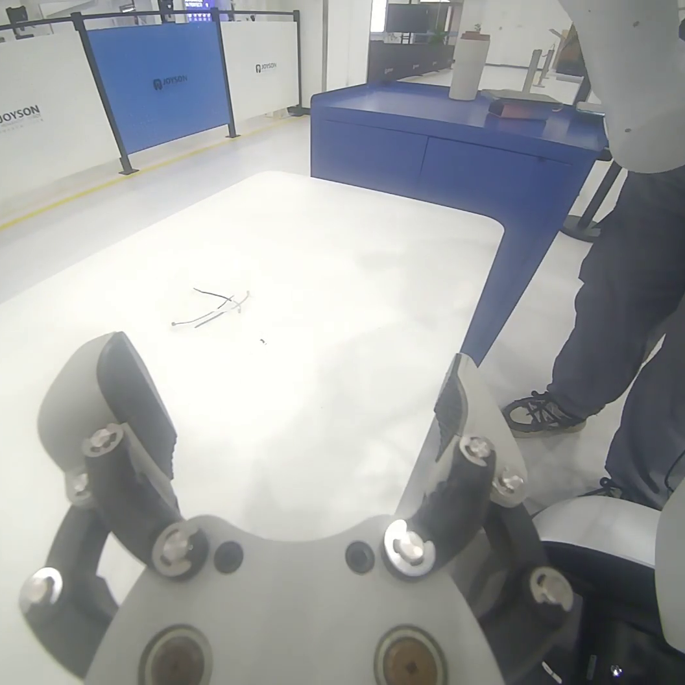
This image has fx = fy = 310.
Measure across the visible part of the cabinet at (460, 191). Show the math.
Real span ≈ 64.3 cm
Edges: (312, 100), (550, 247)
Span in pixels = √((550 - 312)² + (247 - 100)²) = 280 px
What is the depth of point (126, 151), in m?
2.779
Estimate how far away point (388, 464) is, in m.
0.278
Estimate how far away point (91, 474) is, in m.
0.068
